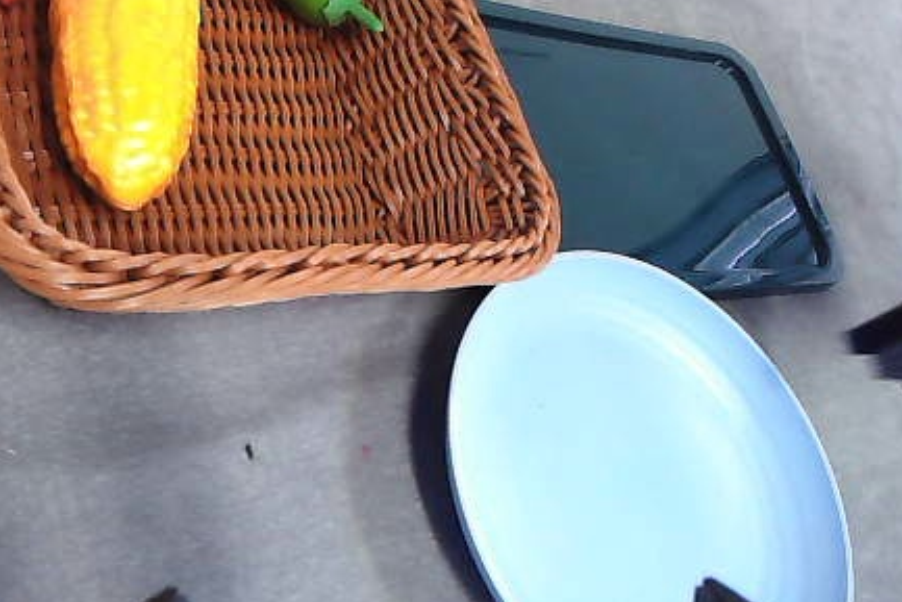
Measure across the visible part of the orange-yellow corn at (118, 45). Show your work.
Real span ≈ 4.2 cm
Opposite edges: (53, 45), (196, 45)
Apparent span = 196 − 53 = 143 px
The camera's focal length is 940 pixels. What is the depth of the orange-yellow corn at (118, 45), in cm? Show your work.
Distance = focal length × real span ÷ apparent span = 940 × 4.2 ÷ 143 = 27.6 cm
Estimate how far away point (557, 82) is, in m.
0.483
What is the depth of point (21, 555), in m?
0.264
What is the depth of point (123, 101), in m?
0.280
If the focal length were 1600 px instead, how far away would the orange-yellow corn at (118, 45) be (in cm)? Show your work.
Distance = focal length × real span ÷ apparent span = 1600 × 4.2 ÷ 143 = 47.0 cm
